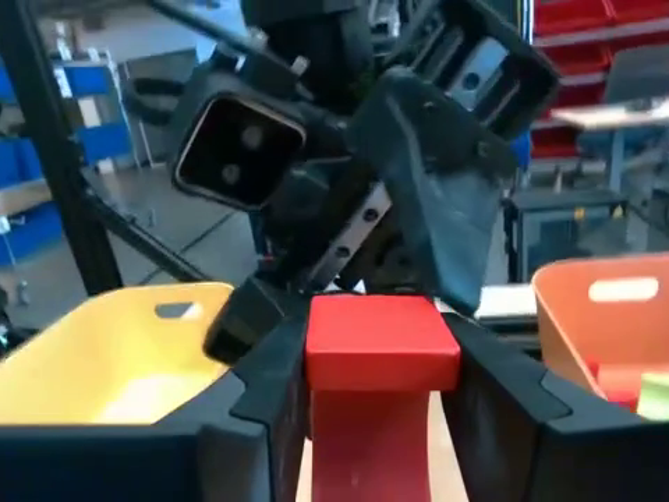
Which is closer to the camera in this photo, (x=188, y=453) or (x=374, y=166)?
(x=188, y=453)

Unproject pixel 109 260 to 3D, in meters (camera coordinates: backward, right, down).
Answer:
(-0.537, -0.272, 0.011)

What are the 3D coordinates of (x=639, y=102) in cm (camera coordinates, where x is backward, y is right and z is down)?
(-325.9, 221.6, -108.1)

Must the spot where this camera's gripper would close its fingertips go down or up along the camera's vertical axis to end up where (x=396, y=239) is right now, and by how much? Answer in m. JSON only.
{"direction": "up", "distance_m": 0.024}

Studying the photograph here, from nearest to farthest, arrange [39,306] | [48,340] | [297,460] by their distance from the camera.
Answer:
[297,460]
[48,340]
[39,306]

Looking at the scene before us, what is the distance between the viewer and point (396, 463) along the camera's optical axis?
9.8cm

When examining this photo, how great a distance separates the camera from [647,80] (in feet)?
10.929

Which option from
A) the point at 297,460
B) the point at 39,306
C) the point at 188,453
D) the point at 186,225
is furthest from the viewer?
the point at 186,225

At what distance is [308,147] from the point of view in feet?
0.627

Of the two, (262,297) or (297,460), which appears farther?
(262,297)

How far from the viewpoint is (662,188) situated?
2136 mm

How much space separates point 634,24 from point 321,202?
4849 millimetres

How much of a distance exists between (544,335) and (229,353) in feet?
0.925

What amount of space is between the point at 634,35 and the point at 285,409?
495.4 centimetres

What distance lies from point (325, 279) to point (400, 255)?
0.035 meters

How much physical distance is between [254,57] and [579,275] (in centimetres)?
37.5

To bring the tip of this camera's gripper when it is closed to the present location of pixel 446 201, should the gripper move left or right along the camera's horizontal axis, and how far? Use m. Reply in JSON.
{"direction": "right", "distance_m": 0.026}

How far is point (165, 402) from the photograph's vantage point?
1.653ft

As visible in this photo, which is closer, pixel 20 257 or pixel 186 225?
pixel 20 257

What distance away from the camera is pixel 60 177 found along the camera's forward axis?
19.91 inches

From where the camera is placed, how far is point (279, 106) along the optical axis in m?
0.179

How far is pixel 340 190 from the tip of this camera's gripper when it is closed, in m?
0.084

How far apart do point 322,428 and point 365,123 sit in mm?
100

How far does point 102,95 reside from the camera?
11.339 feet

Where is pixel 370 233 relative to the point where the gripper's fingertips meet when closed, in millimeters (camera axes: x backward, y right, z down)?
(-78, 5, -26)

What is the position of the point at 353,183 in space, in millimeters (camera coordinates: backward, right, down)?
(-179, 7, -27)

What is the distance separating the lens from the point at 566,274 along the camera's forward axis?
16.85 inches
